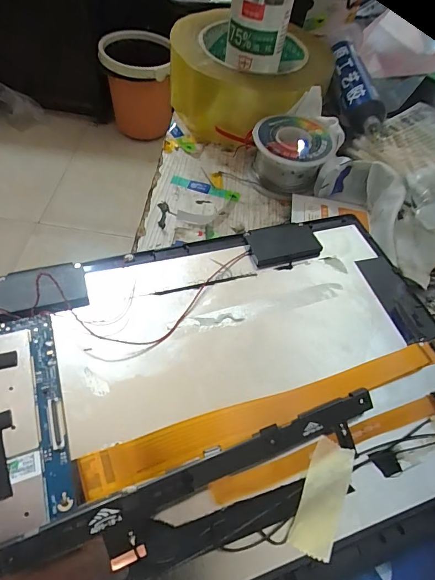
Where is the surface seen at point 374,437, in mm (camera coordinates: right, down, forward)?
(64, 60, 150)

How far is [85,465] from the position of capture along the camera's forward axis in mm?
134

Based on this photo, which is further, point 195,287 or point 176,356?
point 195,287

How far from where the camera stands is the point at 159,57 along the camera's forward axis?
1567mm

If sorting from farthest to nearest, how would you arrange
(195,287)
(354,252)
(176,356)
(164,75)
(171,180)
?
(164,75) → (171,180) → (354,252) → (195,287) → (176,356)

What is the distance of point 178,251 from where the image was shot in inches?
7.91

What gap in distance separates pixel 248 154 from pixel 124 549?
248 mm

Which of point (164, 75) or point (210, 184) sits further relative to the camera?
point (164, 75)

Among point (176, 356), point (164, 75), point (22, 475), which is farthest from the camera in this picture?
point (164, 75)

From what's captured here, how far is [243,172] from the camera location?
0.867 feet

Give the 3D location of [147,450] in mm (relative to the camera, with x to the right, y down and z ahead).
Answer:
(-26, 60, 137)

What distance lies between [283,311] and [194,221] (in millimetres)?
87

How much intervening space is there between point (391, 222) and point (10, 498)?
0.23 m

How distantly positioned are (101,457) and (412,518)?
0.12 metres

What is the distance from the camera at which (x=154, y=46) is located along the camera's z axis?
1.49m

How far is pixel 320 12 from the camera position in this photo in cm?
31.4

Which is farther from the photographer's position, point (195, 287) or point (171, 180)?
point (171, 180)

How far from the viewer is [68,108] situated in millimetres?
1538

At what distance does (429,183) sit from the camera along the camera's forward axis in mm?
224

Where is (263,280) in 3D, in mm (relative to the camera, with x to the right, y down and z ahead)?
(24, -5, 195)

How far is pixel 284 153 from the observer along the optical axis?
0.23 metres

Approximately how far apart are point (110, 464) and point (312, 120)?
0.813 ft

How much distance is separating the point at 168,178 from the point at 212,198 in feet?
0.11
